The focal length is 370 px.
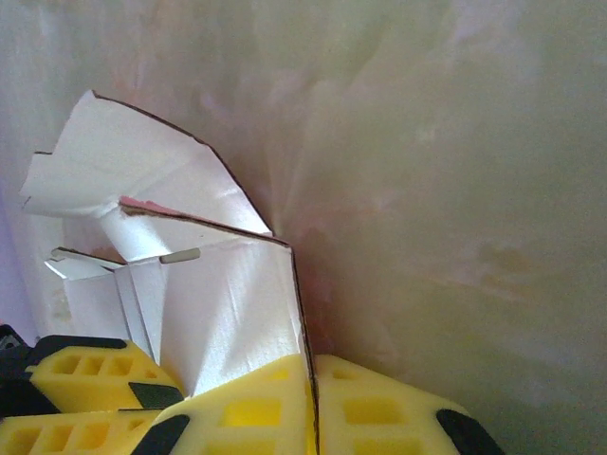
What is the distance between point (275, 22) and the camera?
0.085 metres

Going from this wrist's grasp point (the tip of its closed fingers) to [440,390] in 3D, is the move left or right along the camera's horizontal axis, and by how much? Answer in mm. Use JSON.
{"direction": "right", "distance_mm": 26}

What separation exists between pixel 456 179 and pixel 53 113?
0.277 meters

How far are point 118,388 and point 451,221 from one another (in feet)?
0.533

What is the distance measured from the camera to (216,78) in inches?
4.19

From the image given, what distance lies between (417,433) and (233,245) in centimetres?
7.8

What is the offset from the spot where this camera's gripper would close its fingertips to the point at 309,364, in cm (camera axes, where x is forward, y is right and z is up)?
(-0.9, -0.1, 0.6)

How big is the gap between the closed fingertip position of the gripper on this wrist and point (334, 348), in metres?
0.008

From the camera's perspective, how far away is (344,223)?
3.29 inches

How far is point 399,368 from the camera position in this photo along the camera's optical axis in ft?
0.265

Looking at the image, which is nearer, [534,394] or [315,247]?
[534,394]

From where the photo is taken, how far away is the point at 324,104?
0.081 meters

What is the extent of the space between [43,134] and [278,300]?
0.903ft

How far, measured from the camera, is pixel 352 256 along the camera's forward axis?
0.084 metres

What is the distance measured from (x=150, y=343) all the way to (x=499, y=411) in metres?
0.172

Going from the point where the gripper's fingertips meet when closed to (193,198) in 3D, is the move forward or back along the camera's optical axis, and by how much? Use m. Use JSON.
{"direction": "forward", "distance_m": 0.031}

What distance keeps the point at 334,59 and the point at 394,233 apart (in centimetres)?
3.8

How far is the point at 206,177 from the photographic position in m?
0.116

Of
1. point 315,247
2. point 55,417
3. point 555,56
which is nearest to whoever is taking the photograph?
point 555,56

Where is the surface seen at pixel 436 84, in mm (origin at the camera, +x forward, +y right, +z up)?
(62, 22, 24)

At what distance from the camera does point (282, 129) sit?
0.091m

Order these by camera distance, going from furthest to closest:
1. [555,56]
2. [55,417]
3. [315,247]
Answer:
[55,417], [315,247], [555,56]

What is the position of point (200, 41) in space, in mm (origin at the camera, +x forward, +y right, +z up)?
(108, -31, 55)

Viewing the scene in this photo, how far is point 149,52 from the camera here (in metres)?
0.132

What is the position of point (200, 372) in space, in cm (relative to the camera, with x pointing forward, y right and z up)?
(15.4, -4.4, -6.0)

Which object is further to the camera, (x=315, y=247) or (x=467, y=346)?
(x=315, y=247)

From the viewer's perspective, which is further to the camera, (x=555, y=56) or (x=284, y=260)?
(x=284, y=260)
